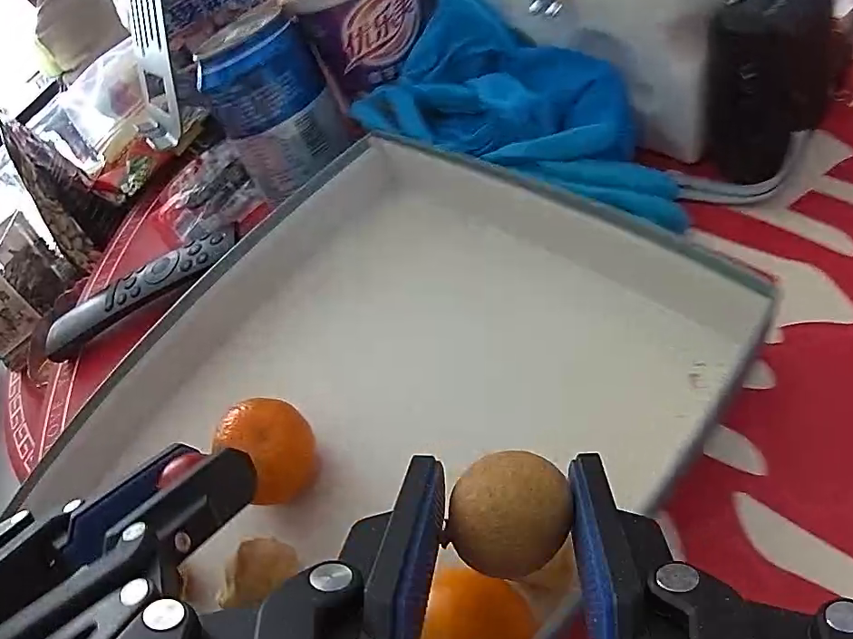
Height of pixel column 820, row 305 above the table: 0 mm
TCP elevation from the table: 47 mm
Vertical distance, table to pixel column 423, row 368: 0 mm
